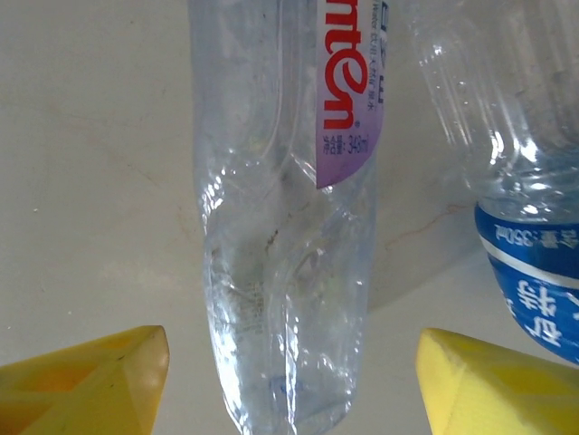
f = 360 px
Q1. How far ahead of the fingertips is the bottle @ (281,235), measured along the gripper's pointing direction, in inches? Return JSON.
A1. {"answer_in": 0.5}

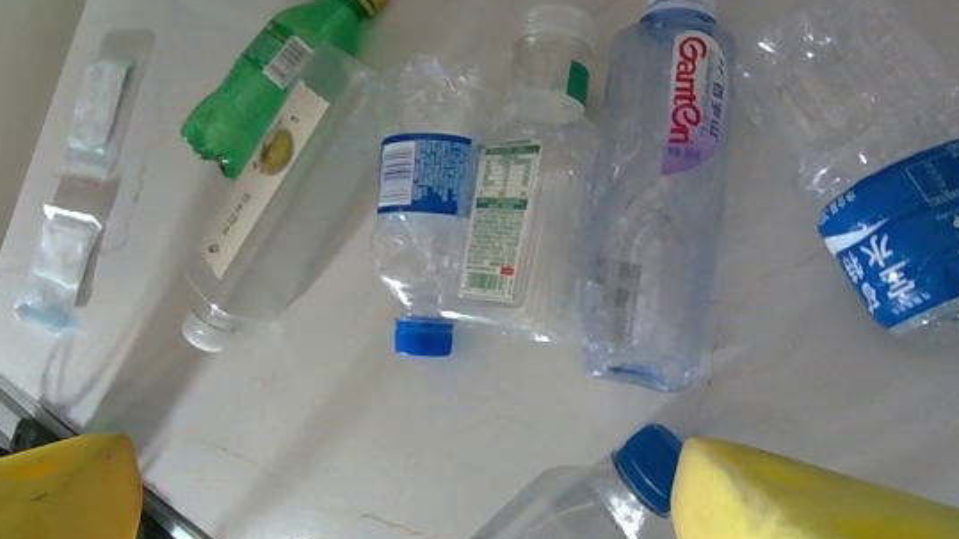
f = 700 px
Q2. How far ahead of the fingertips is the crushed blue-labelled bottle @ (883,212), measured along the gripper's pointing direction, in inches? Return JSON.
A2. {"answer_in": 5.5}

